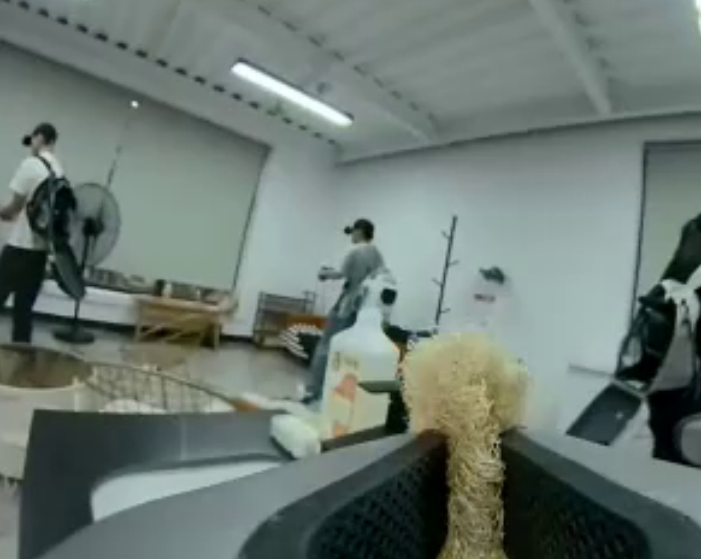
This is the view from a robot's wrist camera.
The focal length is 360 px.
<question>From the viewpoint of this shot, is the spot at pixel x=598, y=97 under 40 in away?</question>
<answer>no</answer>
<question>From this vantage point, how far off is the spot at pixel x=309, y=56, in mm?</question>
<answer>2888 mm</answer>
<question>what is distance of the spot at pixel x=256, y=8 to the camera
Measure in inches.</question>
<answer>99.7 in</answer>
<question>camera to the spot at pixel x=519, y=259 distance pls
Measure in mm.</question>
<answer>2940 mm</answer>
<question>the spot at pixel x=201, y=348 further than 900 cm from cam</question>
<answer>no</answer>
